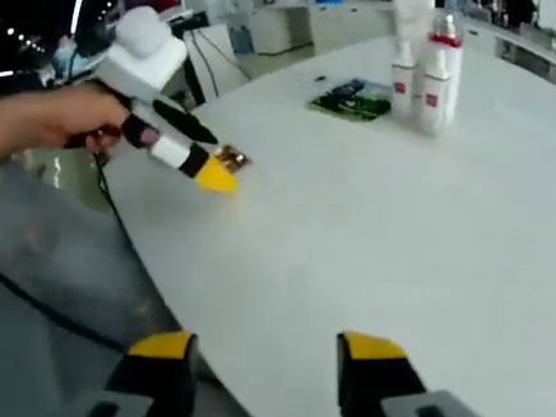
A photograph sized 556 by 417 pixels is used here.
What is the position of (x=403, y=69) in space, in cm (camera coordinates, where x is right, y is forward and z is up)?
(15.6, 27.0, 17.1)

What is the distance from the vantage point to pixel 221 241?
231 mm

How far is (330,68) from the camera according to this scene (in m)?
0.511

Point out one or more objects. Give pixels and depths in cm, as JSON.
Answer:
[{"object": "bottles", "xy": [425, 65], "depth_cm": 24.6}]

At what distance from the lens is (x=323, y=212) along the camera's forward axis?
237 millimetres

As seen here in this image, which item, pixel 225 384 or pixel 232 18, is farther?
pixel 232 18

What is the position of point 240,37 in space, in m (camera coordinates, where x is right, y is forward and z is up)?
(-0.534, 3.449, 2.619)

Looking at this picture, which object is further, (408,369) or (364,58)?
(364,58)

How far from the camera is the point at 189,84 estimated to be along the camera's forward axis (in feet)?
2.332

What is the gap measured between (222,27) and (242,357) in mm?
2067

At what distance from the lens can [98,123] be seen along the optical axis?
0.185 meters

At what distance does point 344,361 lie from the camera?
8.6cm

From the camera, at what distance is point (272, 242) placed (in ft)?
0.730

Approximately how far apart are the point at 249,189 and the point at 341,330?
0.168m

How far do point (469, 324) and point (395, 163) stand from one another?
18.1 centimetres

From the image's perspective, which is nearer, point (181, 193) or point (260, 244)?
point (260, 244)

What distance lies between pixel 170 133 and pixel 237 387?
0.215m

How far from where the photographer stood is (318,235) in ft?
0.722
